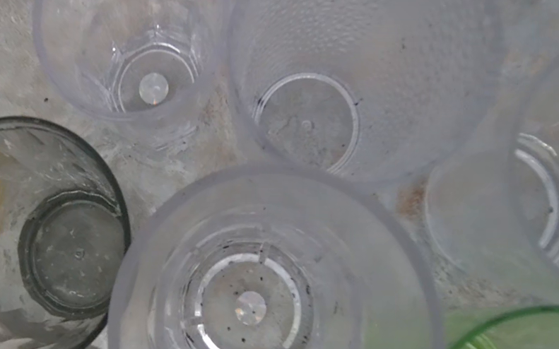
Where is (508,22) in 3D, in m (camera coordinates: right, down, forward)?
(0.091, -0.058, 0.243)

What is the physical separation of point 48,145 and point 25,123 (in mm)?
16

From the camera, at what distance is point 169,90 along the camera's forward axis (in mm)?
218

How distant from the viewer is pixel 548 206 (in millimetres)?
231

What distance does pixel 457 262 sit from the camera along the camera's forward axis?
0.728ft

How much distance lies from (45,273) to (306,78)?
14.3 centimetres

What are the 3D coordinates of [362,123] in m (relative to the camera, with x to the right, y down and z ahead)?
(0.032, -0.019, 0.222)

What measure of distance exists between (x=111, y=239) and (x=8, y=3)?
12.1cm

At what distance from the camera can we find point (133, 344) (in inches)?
4.74

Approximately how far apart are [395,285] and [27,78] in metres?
0.183

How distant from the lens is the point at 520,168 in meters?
0.232

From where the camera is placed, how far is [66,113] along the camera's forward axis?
0.702 feet

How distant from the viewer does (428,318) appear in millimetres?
127

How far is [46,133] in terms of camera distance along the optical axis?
5.49 inches

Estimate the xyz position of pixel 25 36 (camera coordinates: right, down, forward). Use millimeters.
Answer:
(-123, -63, 217)

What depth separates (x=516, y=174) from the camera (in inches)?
9.12
